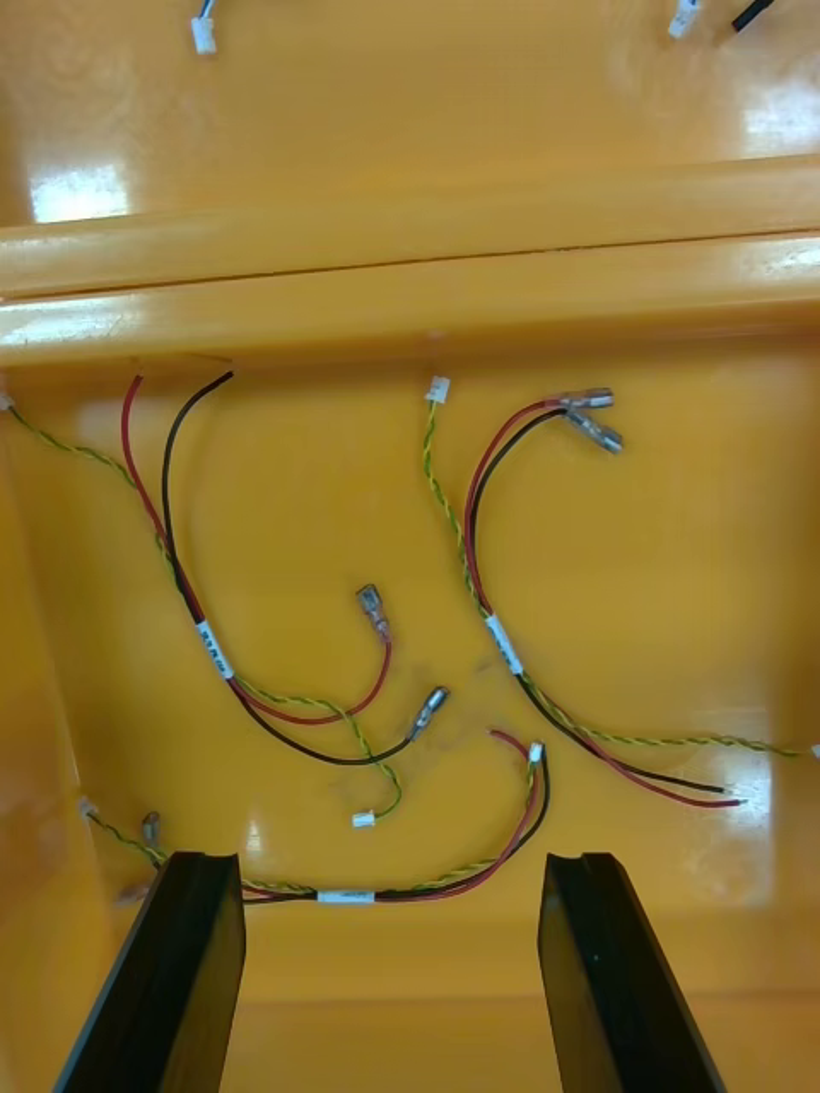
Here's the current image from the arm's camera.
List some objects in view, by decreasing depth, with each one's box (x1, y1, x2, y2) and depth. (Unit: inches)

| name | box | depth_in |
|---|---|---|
| wire harness | [80, 728, 550, 905] | 10.5 |
| wire harness | [0, 372, 419, 828] | 9.8 |
| wire harness | [422, 388, 801, 808] | 8.6 |
| wire harness | [191, 0, 217, 55] | 7.6 |
| yellow plastic bin | [0, 0, 820, 1093] | 5.9 |

